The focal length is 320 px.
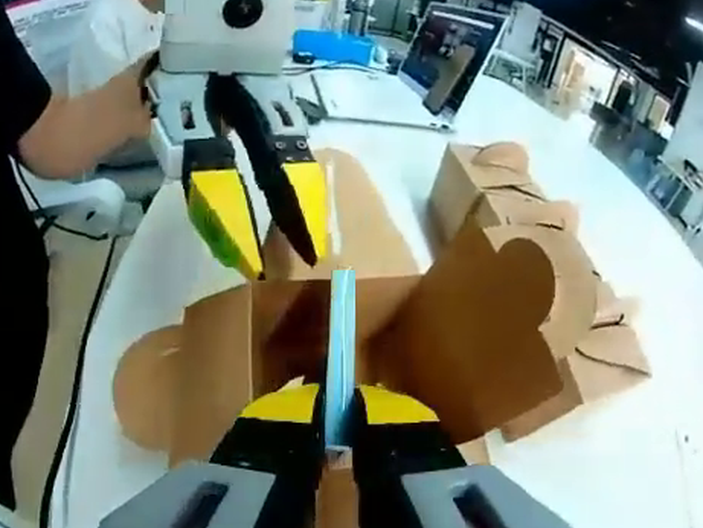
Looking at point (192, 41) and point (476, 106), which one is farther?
point (476, 106)

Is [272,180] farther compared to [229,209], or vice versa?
[272,180]

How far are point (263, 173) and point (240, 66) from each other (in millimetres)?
71

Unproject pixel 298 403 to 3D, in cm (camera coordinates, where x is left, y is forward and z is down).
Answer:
(1.6, 9.5, 4.5)

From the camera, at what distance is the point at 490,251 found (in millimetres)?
137

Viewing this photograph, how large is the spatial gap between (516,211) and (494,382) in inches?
6.83

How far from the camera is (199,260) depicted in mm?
266

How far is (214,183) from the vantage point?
0.119 metres

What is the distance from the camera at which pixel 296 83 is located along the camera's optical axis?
2.154ft

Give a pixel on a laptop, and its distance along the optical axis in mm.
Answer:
[446, 43], 568 mm

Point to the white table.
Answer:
[696,463]

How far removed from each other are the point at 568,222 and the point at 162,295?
348 mm

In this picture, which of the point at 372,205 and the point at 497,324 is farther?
the point at 372,205

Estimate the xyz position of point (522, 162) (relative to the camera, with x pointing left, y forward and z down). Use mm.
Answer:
(-181, 291, -102)

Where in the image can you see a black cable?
(83, 342)

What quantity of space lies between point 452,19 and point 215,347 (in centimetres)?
78.1

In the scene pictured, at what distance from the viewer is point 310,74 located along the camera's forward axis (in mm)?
732

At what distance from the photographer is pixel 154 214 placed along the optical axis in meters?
0.294

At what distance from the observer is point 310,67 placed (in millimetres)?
775

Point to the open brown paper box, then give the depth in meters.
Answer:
(226,353), 0.133 meters

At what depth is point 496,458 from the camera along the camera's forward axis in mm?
185
